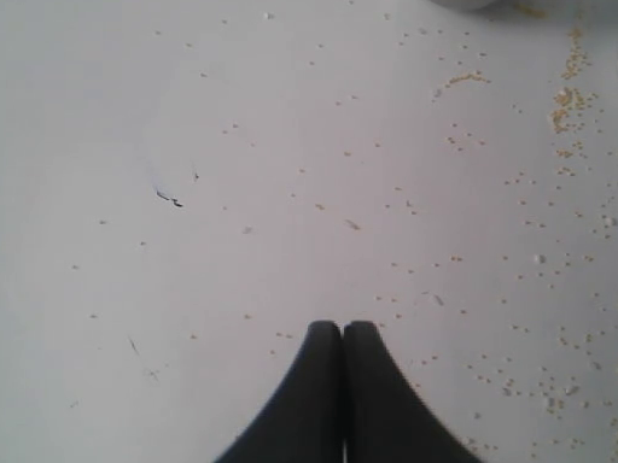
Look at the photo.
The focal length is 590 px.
What distance separates the spot at pixel (587, 51) from the camera in mm?
302
How far away from the viewer does the spot at pixel (354, 75) sit in mm?
299
Say the depth of the spot at pixel (208, 140). (in mm)
293
From this vantage point, how far off is the spot at pixel (163, 51) in mm?
299
Let me know the depth of the spot at pixel (35, 16). (in mm)
300
Find the real distance, not the image one, between the spot at pixel (354, 75) and the spot at pixel (35, 16). (in mm)
161
Could you check if the spot at pixel (36, 199) is closer to the camera than 180 millimeters? Reply YES or NO.
NO
